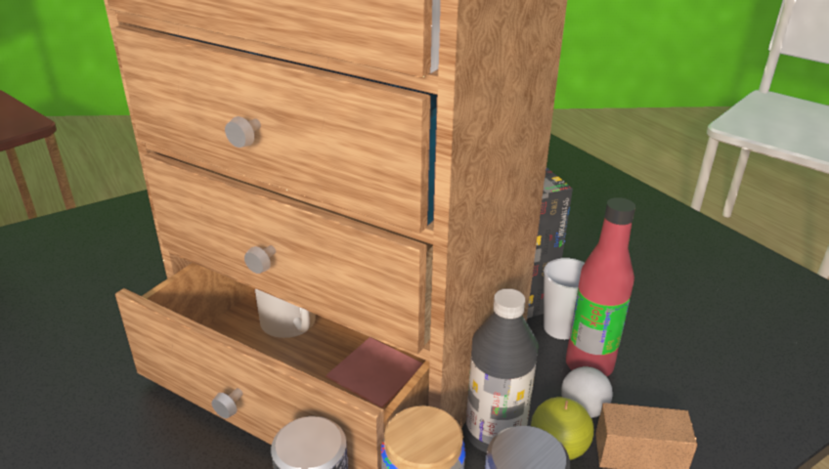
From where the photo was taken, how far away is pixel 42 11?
286.8 centimetres

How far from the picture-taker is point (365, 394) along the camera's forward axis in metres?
0.801

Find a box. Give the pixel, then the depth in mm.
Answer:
(644, 438), 712 mm

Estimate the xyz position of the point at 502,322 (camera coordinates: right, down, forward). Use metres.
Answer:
(0.087, 0.087, 0.682)

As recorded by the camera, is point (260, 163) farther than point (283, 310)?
No

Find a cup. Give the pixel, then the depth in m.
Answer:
[560, 295], 0.869 m

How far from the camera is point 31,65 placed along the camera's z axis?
2.988 m

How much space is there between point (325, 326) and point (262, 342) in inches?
3.22

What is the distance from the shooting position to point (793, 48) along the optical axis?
209.7cm

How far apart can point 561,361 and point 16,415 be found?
25.56 inches

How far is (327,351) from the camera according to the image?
866 millimetres

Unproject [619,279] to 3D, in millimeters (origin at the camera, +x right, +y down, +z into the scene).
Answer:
(229, 51, 776)

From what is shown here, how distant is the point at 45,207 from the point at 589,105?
2.323 m

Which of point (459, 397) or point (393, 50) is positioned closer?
point (393, 50)

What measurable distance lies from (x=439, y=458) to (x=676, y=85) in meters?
3.021

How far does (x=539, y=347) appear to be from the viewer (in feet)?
2.954

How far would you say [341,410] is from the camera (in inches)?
25.37

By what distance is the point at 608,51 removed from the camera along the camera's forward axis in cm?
310.9
